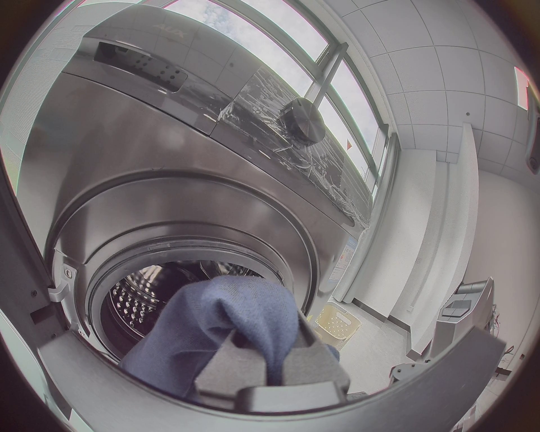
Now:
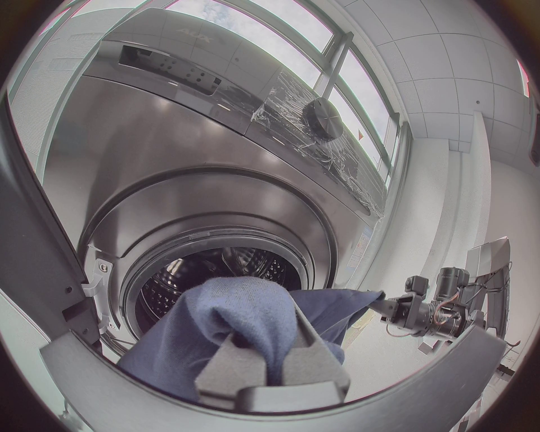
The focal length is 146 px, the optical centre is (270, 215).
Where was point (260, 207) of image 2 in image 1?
[228, 217]
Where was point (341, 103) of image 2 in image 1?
[331, 113]
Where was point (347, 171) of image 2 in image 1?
[329, 178]
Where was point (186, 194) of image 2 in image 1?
[145, 200]
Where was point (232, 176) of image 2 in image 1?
[195, 181]
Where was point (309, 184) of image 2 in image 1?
[285, 193]
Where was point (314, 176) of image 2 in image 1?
[291, 183]
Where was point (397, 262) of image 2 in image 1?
[383, 270]
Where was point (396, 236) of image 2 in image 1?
[382, 244]
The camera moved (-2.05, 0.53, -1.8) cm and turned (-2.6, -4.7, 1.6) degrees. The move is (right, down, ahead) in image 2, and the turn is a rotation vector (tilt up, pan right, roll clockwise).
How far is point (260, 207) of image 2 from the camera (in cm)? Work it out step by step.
In image 1: (228, 217)
Lens distortion: small
Without the rotation = (228, 217) rotated by (2.6, 4.7, -1.6) degrees = (241, 211)
Shift in x = 241 − 260 = -19 px
Pixels from centre = 241 − 270 = -29 px
Depth = (focal length × move right − pixels from centre × move ahead) ÷ shift = (146 × (-2.05) − (-29) × (-1.8)) ÷ (-19) = (-299.3 − 52.2) ÷ (-19) = -351.5 ÷ (-19) = 18.5 cm
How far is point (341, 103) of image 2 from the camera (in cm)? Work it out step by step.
In image 1: (331, 113)
Lens distortion: too large to triangulate
Depth ≈ 114.2 cm
